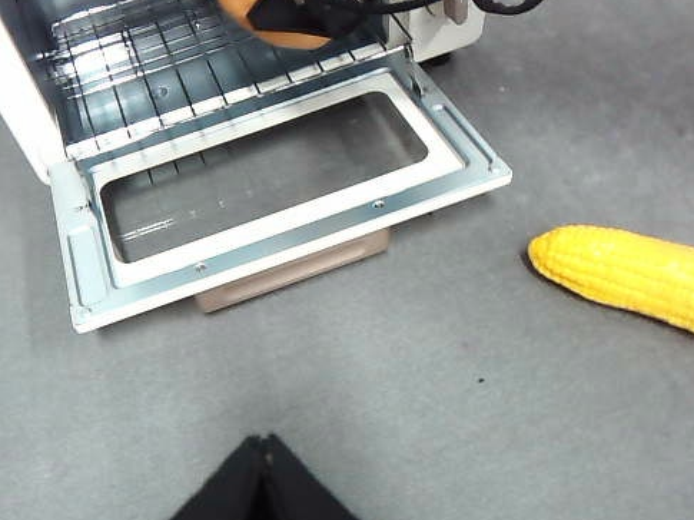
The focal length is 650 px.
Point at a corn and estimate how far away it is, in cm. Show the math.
Position in the image: (624, 270)
Edge pixels: (613, 305), (637, 233)
Size in the image = √((637 - 613)² + (305 - 233)²) = 76 px
True size ≈ 4.4 cm
Depth = focal length × true size / size in the image = 650 × 4.4 / 76 = 37.6 cm
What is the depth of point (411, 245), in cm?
44.8
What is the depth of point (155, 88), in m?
0.51
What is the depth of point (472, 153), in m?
0.42
